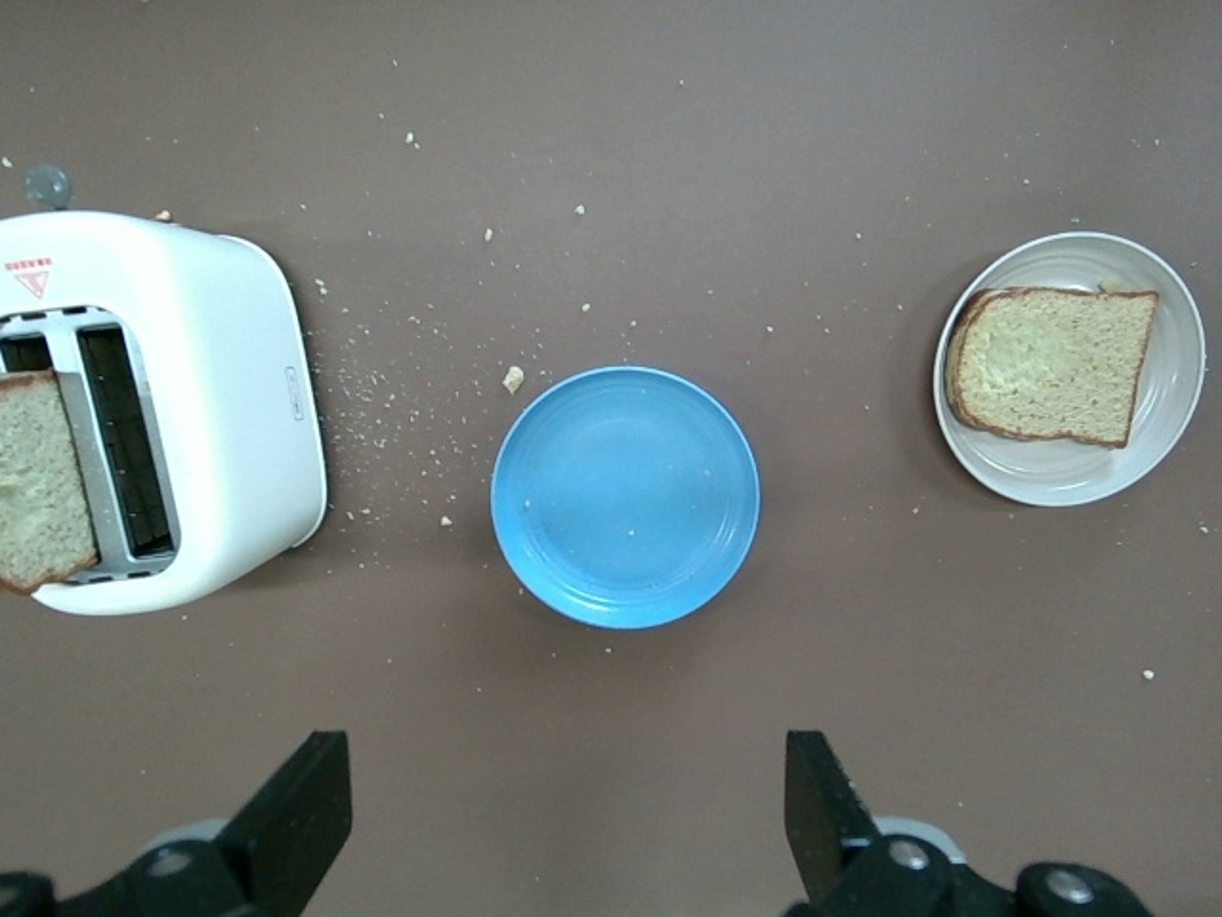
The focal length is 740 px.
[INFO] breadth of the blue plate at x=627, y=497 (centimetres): 20.0
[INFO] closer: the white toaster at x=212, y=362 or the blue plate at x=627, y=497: white toaster
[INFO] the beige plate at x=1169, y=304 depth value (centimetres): 53.0
